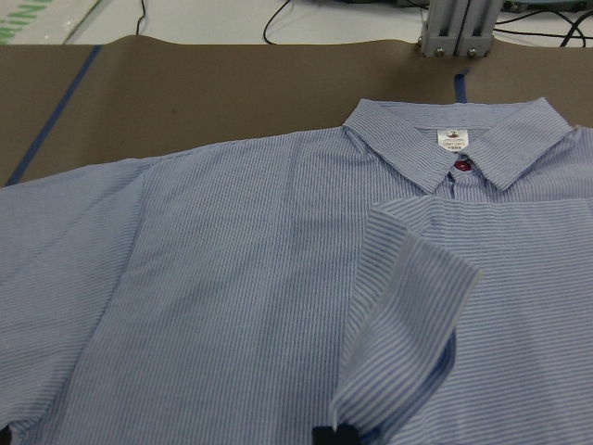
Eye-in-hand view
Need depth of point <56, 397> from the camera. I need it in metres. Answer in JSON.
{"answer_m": 0.260}
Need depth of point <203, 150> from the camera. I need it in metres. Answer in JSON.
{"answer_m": 0.380}
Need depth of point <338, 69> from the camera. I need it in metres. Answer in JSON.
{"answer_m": 0.444}
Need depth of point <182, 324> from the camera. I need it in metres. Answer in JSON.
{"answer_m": 0.287}
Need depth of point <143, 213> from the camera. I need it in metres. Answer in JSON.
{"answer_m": 0.344}
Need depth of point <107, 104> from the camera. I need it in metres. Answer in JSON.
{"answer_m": 0.429}
